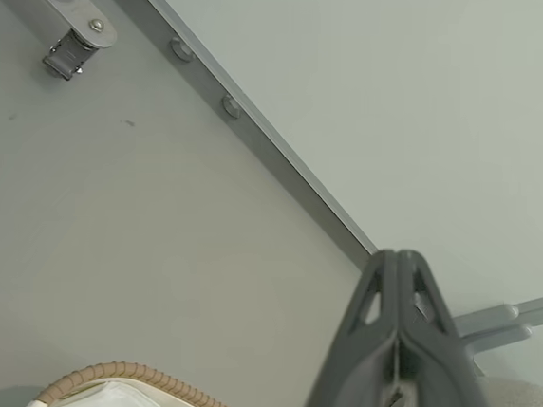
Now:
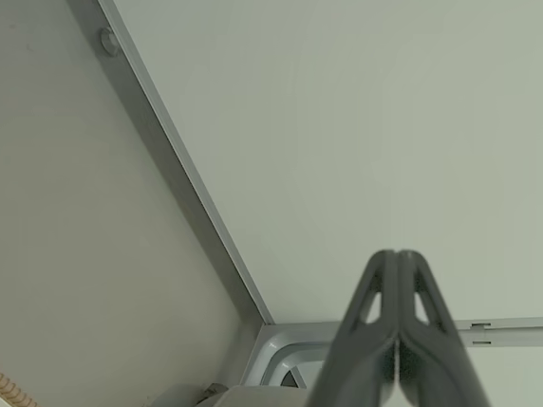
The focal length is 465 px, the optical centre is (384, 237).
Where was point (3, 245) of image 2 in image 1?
[195, 299]
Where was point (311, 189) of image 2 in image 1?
[438, 179]
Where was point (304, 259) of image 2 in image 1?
[449, 250]
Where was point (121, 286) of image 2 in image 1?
[294, 314]
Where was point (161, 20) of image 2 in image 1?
[265, 69]
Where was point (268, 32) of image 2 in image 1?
[357, 44]
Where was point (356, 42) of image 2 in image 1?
[442, 19]
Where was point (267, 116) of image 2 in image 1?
[378, 123]
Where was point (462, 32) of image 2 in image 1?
out of view
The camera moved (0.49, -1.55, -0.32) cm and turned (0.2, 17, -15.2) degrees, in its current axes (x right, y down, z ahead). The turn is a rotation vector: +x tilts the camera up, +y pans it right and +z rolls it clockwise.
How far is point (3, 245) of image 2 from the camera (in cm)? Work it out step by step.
Match in image 1: (195, 299)
Lens distortion: too large to triangulate
Estimated depth ≈ 48.2 cm
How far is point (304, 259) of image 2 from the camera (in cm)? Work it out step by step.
Match in image 1: (449, 250)
Lens distortion: small
Without the rotation = (449, 250) rotated by (-0.2, -17, 15.2) degrees = (306, 250)
Parallax in y = 250 - 259 = -9 px, too small to triangulate
Estimated depth ≈ 78.9 cm
